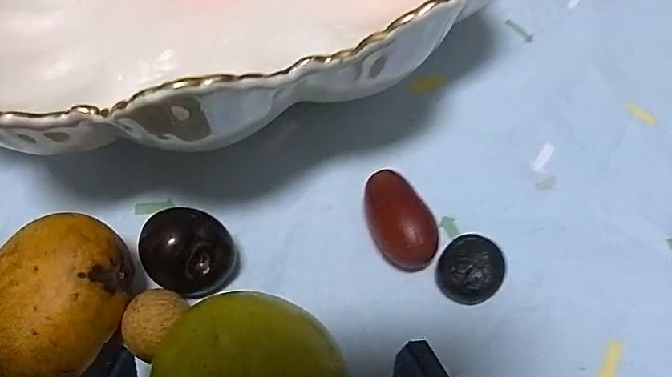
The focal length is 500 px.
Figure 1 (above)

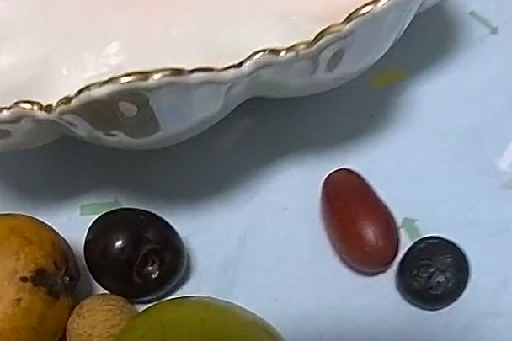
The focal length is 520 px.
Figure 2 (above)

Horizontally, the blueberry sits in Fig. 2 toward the right.
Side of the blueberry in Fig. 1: right.
